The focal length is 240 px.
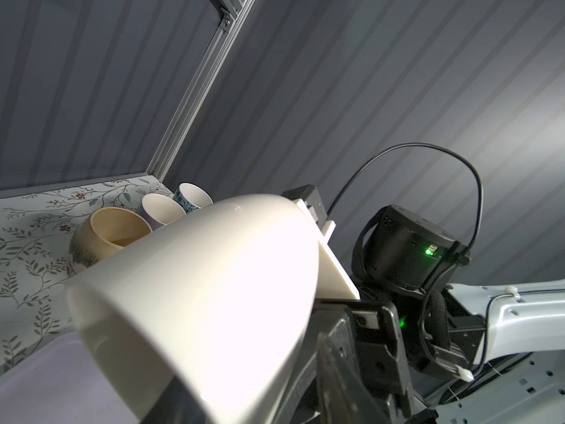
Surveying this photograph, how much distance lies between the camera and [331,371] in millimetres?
77

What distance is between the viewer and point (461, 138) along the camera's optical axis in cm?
56.2

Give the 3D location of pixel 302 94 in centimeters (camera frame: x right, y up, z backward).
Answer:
(4.7, 27.0, -59.5)

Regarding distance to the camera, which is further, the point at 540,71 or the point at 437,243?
the point at 540,71

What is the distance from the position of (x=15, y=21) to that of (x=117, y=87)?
168 millimetres

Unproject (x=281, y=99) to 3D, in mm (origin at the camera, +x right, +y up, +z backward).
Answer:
(-6, 265, -606)

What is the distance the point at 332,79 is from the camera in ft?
1.89

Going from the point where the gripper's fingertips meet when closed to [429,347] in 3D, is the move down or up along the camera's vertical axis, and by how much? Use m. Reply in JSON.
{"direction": "down", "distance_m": 0.063}

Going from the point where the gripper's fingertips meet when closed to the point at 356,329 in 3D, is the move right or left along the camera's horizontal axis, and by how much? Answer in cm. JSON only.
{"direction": "right", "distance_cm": 5.8}

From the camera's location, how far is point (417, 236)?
0.20m

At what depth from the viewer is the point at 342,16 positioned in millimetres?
546

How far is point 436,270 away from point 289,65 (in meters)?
0.55

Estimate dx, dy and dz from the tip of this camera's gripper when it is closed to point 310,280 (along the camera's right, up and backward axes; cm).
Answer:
(2.1, 2.2, -1.5)

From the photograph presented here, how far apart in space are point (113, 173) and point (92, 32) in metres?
0.31

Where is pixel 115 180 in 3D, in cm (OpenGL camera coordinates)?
(-39.5, 6.9, -52.9)

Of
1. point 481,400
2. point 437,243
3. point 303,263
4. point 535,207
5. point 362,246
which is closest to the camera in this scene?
point 303,263

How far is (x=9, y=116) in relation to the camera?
0.31 meters

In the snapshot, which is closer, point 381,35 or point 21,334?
point 21,334

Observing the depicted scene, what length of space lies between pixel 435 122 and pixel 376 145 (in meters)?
0.13

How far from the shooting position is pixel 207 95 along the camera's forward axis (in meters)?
0.64

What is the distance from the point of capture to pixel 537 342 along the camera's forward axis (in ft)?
0.86

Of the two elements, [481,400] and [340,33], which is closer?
[481,400]

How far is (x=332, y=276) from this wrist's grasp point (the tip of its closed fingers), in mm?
91

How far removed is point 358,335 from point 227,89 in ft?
2.06

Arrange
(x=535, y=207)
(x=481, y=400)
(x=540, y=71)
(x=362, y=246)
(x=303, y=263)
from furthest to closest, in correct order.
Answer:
(x=535, y=207) > (x=540, y=71) > (x=481, y=400) > (x=362, y=246) > (x=303, y=263)

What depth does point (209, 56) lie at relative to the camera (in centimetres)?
58.5

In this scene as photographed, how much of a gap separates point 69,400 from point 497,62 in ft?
2.81
